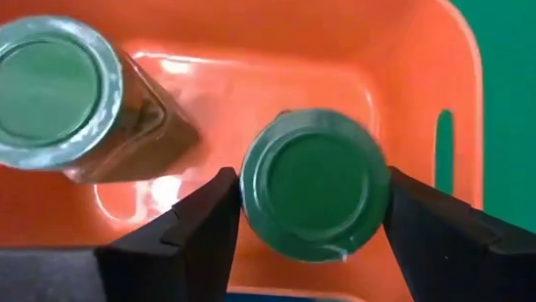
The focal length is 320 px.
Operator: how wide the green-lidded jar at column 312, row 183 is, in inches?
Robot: About 1.7 inches.
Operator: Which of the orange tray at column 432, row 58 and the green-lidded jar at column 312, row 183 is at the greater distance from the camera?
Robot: The orange tray lies farther out.
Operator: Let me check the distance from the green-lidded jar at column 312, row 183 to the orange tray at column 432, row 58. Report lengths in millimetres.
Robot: About 111 millimetres, straight-line.
